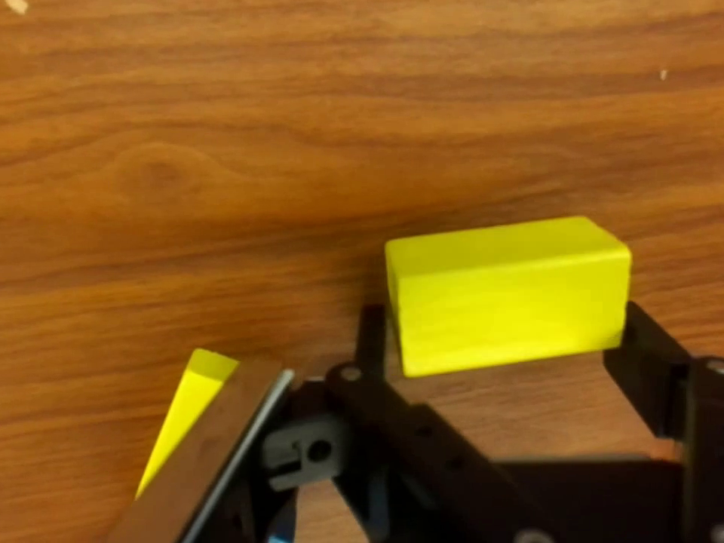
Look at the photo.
[request] What's the end-to-end length of the yellow block at 508,292?
[reply] 6 cm
[request] the yellow block at 508,292 how wide
[reply] 4 cm
